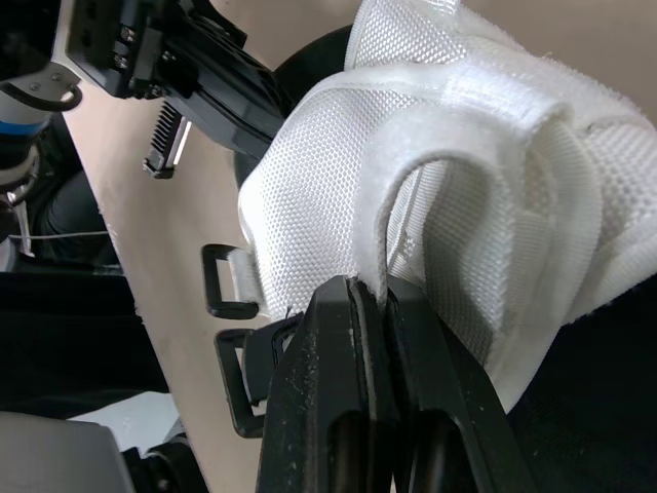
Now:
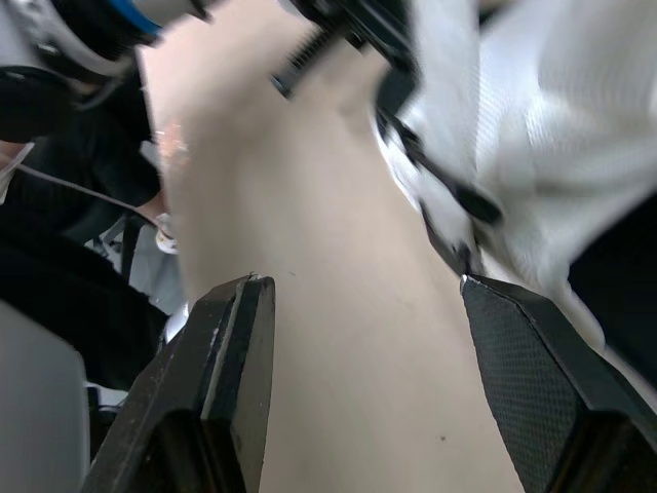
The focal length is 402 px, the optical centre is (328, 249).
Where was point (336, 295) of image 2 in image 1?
hidden
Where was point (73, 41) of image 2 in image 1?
out of view
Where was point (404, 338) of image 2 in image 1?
hidden
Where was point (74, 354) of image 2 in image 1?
[101, 425]
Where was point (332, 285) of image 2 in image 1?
hidden
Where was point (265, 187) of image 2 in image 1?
[197, 242]
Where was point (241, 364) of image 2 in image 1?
on the gripper
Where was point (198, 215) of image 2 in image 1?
[155, 277]
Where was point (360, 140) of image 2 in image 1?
hidden
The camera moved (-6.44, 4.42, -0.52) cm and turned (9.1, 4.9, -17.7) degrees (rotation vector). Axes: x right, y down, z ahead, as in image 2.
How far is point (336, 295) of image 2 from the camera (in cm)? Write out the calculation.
Same point in image 1: hidden, so can't triangulate
Estimated depth ≈ 19.5 cm
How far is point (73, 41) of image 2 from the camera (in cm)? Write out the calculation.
Same point in image 1: out of view, so can't triangulate
Estimated depth ≈ 22.2 cm
